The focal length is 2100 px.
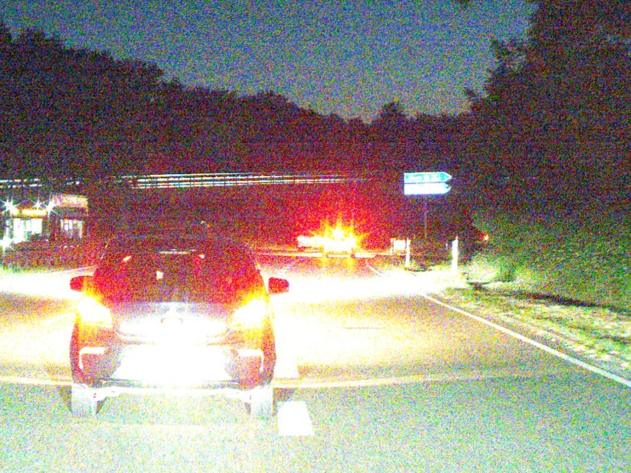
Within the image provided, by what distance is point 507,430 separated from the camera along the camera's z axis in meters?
16.2

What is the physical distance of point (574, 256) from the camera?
2063 inches

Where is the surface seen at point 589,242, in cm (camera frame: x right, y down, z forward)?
(651, 14, 5031)

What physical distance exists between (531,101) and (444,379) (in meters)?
39.9

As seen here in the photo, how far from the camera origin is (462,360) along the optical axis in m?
25.0

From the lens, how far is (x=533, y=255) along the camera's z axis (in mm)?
59343

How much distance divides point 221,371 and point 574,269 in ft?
126

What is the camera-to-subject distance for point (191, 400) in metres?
15.2

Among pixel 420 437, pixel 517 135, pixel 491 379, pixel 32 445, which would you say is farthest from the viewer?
pixel 517 135

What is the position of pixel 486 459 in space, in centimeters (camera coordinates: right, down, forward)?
(115, 150, 1421)

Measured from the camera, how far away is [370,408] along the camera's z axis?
18.1 m

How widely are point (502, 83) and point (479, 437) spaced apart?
51.0m

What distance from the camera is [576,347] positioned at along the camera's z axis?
27.4m

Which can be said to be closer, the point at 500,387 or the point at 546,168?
the point at 500,387

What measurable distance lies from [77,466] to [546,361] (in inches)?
471

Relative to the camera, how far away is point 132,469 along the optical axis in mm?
13425

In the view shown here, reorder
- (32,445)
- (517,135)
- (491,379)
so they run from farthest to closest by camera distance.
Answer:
(517,135) → (491,379) → (32,445)

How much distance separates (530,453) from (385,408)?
3.62 meters

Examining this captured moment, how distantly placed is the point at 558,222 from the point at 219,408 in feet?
126

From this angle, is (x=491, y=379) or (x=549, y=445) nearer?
(x=549, y=445)

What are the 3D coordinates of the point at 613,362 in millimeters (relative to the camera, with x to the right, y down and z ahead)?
(3427, 1440, 24315)

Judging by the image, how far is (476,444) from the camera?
1522 cm

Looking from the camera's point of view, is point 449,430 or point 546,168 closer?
point 449,430
